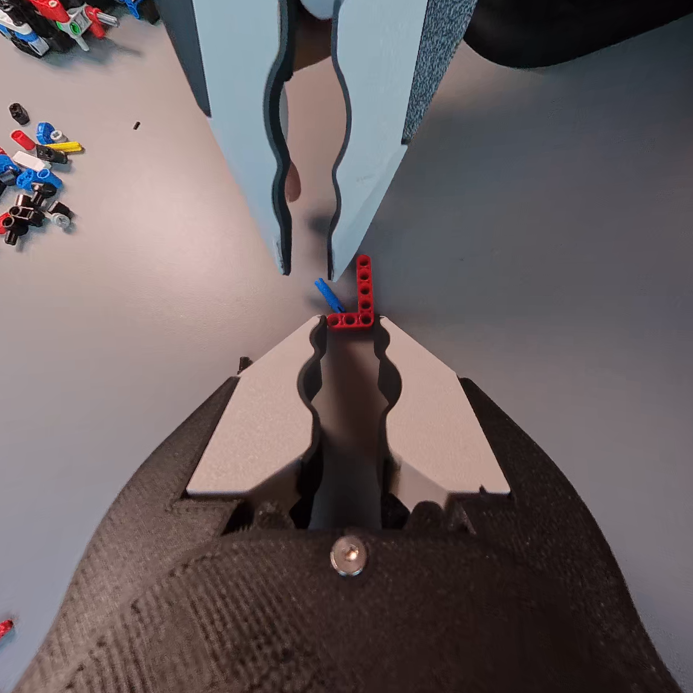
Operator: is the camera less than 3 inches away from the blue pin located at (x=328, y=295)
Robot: no
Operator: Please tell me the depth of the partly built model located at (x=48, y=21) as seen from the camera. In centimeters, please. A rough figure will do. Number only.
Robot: 21
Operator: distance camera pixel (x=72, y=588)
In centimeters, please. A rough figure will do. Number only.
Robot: 5
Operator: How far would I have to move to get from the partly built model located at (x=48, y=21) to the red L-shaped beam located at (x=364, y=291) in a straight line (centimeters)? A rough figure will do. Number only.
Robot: 28
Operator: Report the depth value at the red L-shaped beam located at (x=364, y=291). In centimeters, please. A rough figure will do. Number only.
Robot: 16
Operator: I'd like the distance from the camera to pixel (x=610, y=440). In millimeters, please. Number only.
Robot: 134
